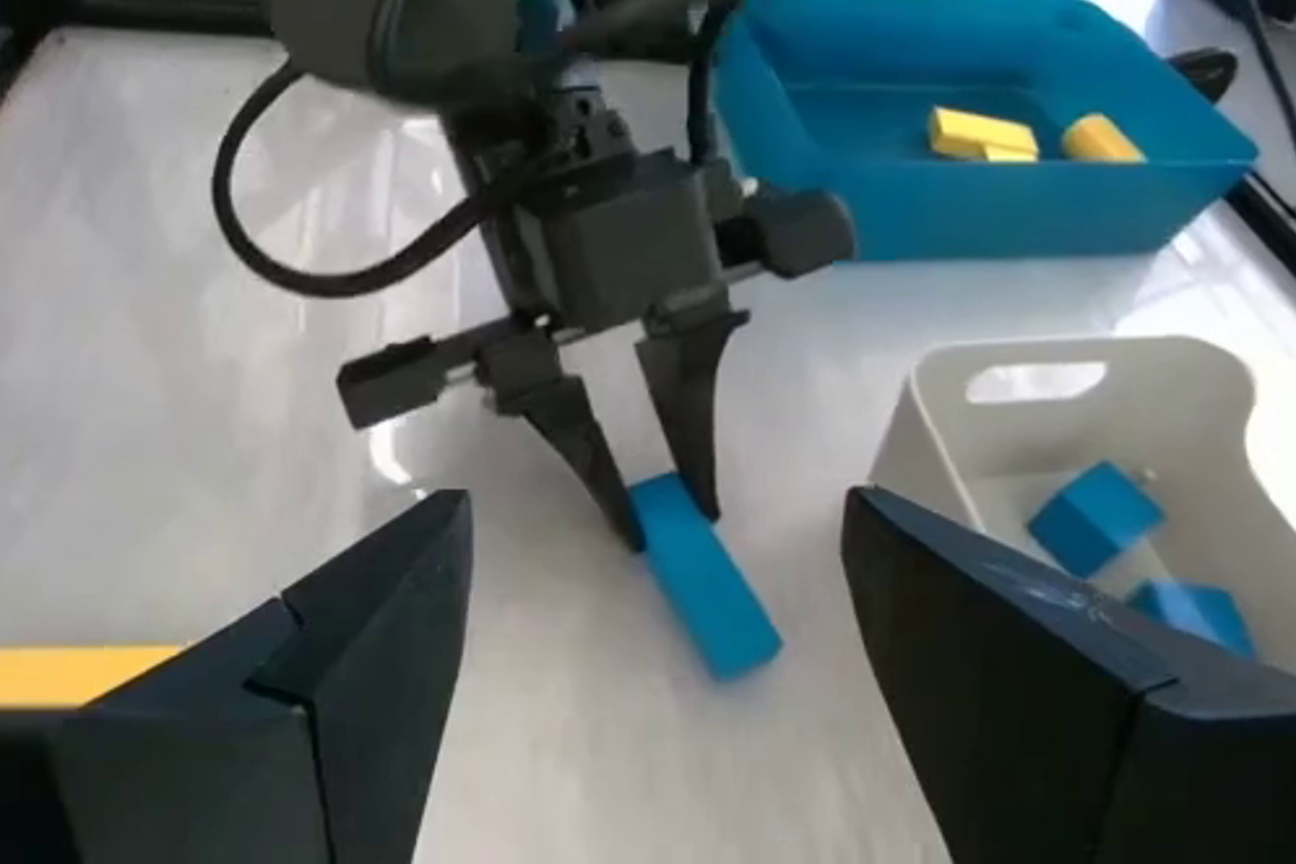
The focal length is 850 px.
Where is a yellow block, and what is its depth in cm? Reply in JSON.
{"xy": [964, 134], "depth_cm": 50.3}
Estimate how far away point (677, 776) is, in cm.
26.3
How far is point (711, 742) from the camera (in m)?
0.271
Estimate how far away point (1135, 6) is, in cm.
266.0
